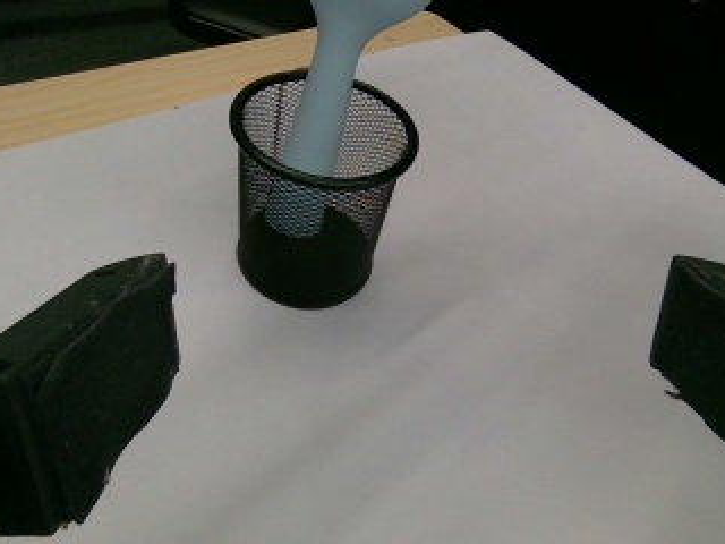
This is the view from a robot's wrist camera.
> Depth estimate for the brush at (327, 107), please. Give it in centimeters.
22.6 cm
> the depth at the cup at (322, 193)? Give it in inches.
8.6 in
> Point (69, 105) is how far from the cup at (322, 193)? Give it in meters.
0.281 m
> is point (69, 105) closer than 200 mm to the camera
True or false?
false
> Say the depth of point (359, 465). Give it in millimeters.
237 mm
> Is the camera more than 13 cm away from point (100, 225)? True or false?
true
